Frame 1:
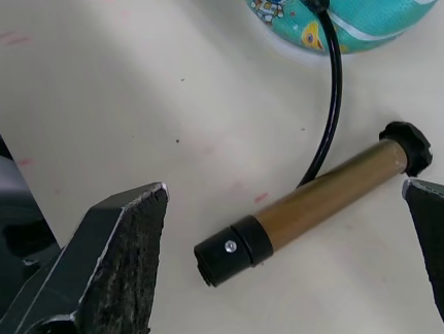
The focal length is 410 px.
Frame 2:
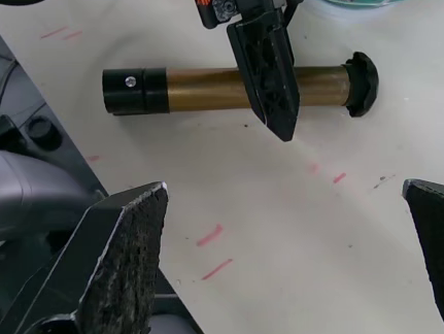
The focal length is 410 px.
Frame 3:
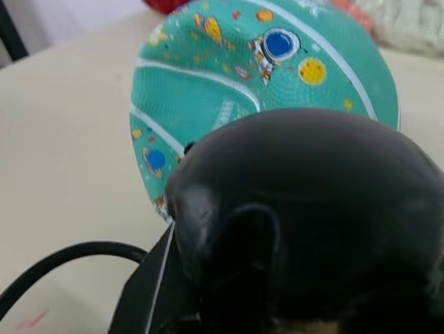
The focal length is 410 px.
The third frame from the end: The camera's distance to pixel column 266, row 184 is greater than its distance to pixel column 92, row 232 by 23 cm.
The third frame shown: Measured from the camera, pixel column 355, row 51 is 21 cm away.
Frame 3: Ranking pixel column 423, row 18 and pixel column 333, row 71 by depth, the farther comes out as pixel column 423, row 18.
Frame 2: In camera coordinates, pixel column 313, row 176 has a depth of 28 cm.
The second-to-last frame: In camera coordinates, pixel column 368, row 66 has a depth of 28 cm.
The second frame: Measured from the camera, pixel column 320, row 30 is 33 cm away.
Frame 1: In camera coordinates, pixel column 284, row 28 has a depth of 31 cm.
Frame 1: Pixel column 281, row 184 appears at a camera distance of 30 cm.
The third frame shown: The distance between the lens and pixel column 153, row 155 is 27 cm.
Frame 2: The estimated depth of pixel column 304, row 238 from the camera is 26 cm.
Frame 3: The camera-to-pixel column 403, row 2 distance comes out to 49 cm.
